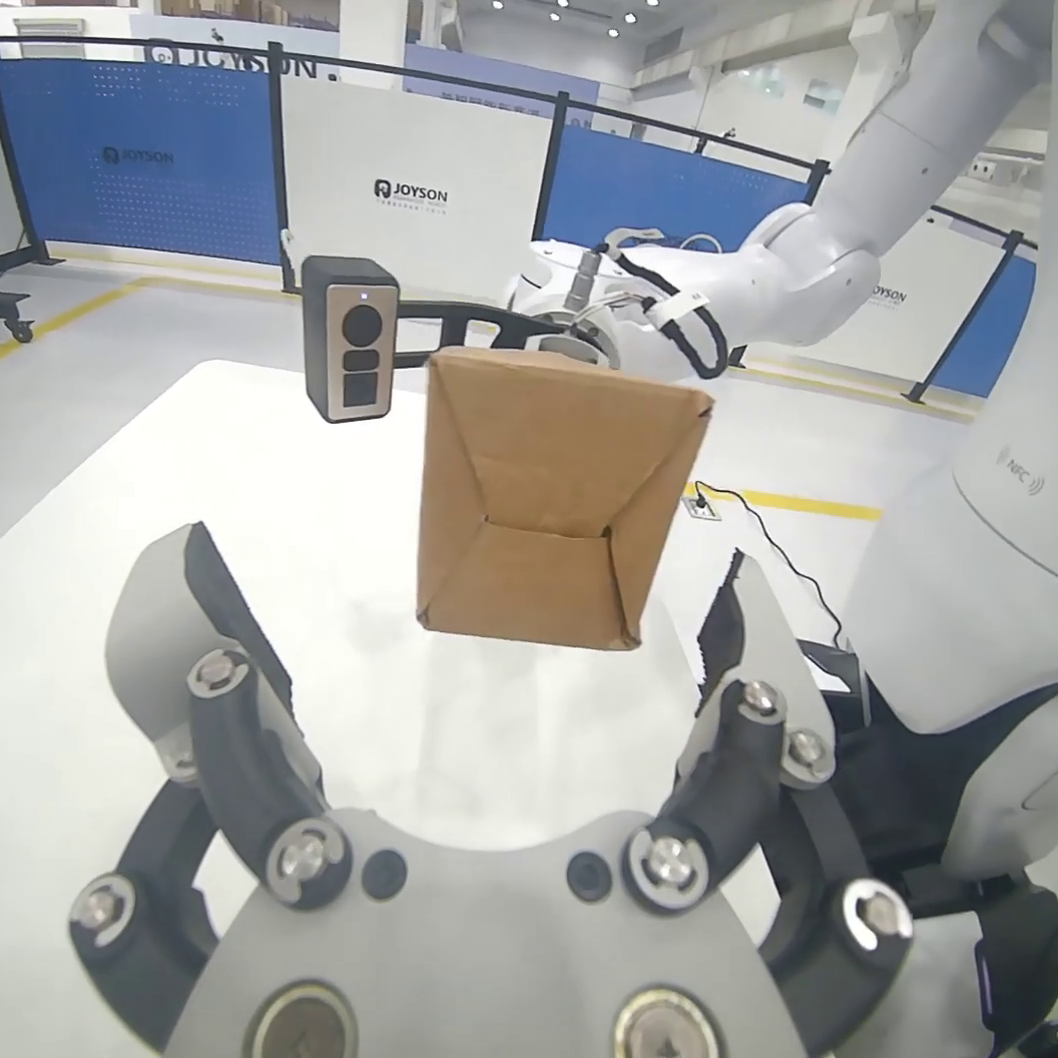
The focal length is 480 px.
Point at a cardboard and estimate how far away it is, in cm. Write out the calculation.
Position in the image: (557, 464)
Opposite edges: (423, 484), (673, 512)
Span in pixels = √((673 − 423)² + (512 − 484)²) = 252 px
Real span ≈ 7.4 cm
Depth = focal length × real span ÷ span in pixels = 480 × 7.4 ÷ 252 = 14.1 cm
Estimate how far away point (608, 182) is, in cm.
250.9
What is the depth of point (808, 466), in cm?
218.0
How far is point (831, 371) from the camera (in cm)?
324.5
